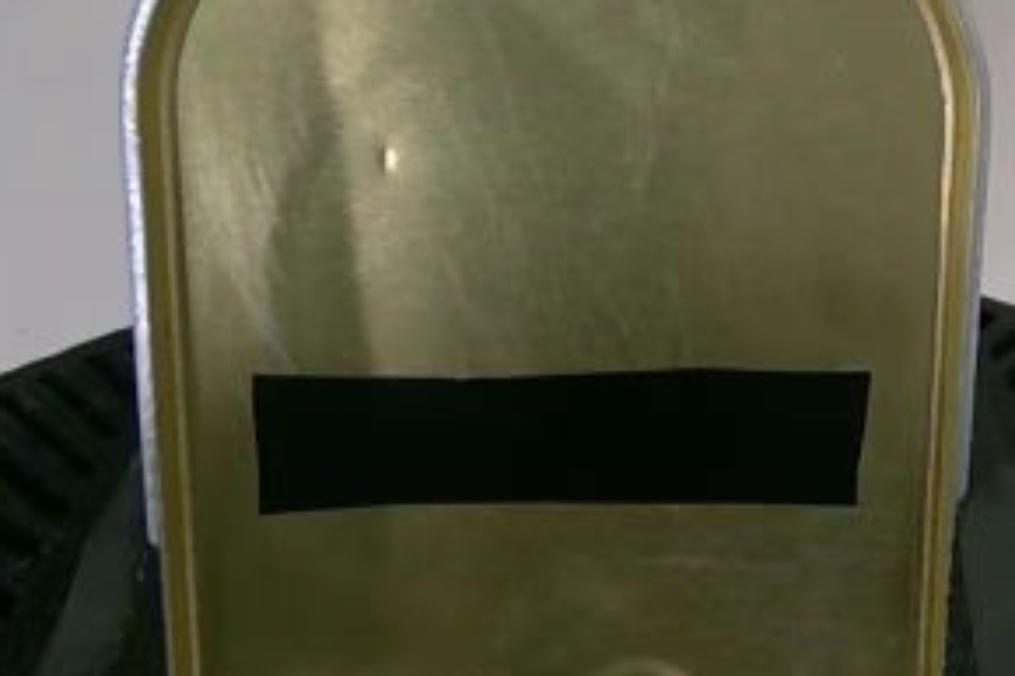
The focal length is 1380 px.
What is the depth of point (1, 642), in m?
0.078
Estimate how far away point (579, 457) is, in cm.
9.3
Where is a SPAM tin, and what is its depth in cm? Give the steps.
Position in the image: (561, 176)
Opposite edges: (145, 455), (967, 455)
Size in the image = 967 - 145 = 822 px
True size ≈ 5.4 cm
Distance from the camera = focal length · true size / size in the image = 1380 · 5.4 / 822 = 9.1 cm
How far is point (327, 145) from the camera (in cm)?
9.0
